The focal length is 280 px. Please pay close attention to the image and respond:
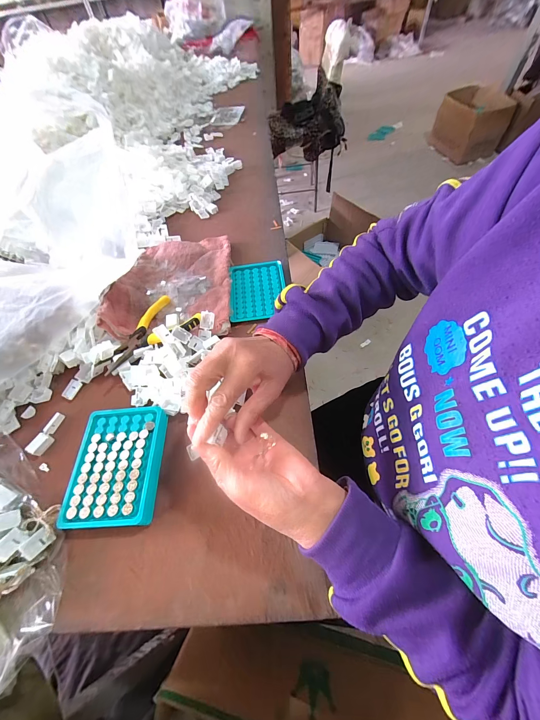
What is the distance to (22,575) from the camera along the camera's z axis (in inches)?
11.25

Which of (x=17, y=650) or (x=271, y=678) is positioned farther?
(x=271, y=678)

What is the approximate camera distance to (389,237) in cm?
32.9

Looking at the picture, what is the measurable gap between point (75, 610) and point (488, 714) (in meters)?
0.353

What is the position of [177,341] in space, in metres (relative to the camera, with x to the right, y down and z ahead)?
(-0.135, -0.027, 0.409)

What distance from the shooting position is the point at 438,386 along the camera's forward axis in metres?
0.242

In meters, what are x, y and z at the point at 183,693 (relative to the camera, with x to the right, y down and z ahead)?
(-0.125, 0.484, 0.406)

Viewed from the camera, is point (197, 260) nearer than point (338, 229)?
Yes

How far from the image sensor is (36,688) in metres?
0.332

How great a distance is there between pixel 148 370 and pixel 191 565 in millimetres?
238

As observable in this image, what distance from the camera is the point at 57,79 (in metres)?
0.748

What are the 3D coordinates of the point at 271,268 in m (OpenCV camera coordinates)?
(0.003, -0.166, 0.508)

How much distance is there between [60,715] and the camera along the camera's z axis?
33.7cm

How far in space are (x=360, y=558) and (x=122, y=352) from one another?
0.383m

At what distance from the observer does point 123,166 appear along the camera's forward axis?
656mm

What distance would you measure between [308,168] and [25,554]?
248.5 cm

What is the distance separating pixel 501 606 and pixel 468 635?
0.036 m

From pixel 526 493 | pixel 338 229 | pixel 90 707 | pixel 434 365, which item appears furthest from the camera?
pixel 338 229

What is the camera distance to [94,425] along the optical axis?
1.176 ft

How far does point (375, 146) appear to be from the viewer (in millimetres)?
2275

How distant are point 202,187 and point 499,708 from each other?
84.7 cm

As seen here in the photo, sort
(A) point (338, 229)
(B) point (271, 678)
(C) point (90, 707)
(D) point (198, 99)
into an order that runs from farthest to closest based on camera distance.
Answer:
1. (A) point (338, 229)
2. (D) point (198, 99)
3. (B) point (271, 678)
4. (C) point (90, 707)

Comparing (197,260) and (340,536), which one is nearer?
(340,536)
